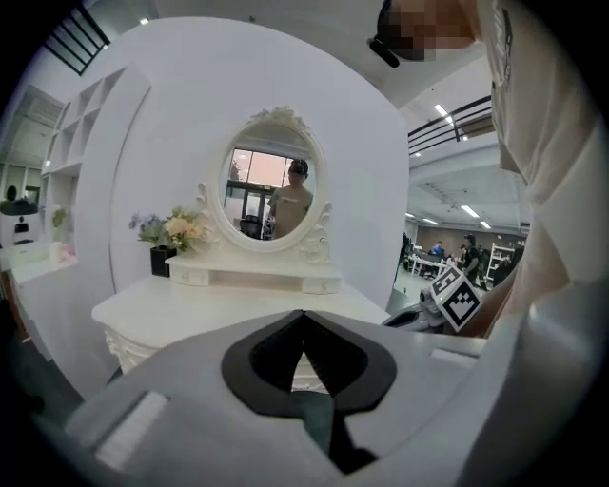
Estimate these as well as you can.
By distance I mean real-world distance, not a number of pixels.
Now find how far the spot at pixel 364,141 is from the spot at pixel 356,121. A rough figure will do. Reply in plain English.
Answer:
The distance of the spot at pixel 356,121 from the spot at pixel 364,141 is about 6 in.
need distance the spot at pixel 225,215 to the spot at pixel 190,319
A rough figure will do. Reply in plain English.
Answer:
The spot at pixel 225,215 and the spot at pixel 190,319 sit about 17 in from each other.
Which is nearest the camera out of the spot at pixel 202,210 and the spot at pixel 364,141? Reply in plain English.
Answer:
Depth-wise, of the spot at pixel 202,210 and the spot at pixel 364,141, the nearer is the spot at pixel 202,210.
